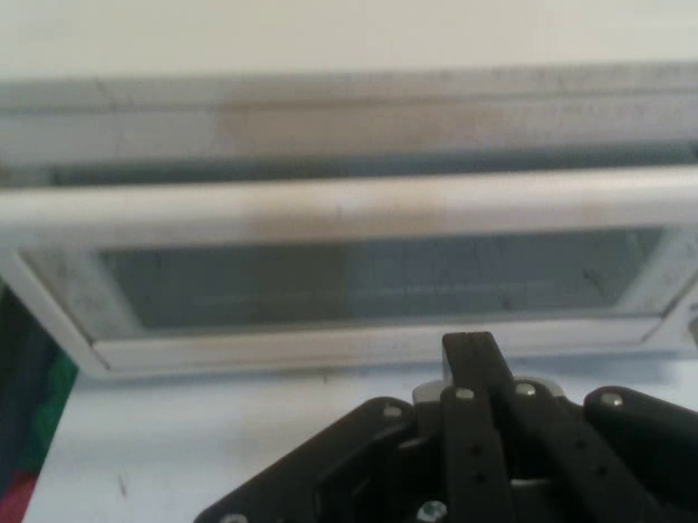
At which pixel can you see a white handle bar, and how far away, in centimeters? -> (349, 206), 25.7cm
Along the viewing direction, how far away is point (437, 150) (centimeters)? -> Around 30.4cm.
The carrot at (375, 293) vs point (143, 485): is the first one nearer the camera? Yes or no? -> I can't spot any carrot.
